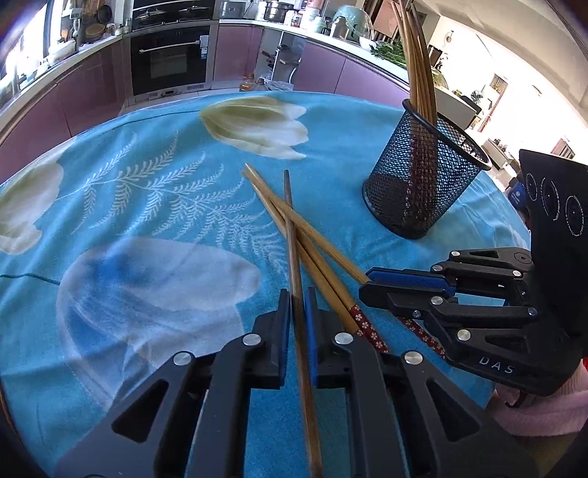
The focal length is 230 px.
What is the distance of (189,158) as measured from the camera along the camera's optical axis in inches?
7.00

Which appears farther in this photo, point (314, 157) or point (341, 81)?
point (341, 81)

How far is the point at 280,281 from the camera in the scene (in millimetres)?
137

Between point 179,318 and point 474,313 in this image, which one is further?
point 179,318

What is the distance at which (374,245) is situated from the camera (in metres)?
0.172

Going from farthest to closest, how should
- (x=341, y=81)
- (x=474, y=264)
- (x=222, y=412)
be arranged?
(x=341, y=81)
(x=474, y=264)
(x=222, y=412)

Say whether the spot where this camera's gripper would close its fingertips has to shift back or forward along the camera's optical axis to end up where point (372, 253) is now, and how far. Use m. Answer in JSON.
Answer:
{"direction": "forward", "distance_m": 0.037}

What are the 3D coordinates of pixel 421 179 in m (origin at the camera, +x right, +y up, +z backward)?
(0.096, 0.045, -0.151)

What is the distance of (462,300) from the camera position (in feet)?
0.530

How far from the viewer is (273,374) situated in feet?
0.216

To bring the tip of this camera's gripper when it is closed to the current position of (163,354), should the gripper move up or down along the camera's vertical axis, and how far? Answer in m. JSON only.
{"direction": "down", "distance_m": 0.028}

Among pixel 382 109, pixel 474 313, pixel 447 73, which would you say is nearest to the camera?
pixel 474 313

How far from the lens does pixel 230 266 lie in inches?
5.31

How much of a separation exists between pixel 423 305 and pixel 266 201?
128mm

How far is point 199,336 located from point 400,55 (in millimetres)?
1019

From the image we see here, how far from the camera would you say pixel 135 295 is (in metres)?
0.106

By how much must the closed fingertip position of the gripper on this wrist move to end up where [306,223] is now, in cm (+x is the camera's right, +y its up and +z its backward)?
(0.7, 4.5, -2.5)

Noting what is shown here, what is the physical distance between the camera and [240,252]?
0.466 ft

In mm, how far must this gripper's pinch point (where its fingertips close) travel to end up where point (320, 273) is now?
24

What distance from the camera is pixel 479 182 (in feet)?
1.067

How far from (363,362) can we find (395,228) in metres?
0.143

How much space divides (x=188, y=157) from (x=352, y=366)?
198 mm

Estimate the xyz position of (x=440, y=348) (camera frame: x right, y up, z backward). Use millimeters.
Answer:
(104, -80, -125)

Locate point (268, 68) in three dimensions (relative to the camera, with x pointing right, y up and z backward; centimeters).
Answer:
(-23.5, 142.1, -150.5)

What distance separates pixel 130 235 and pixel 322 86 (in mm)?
1209

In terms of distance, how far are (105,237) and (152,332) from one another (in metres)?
0.079

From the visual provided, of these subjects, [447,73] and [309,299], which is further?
[447,73]
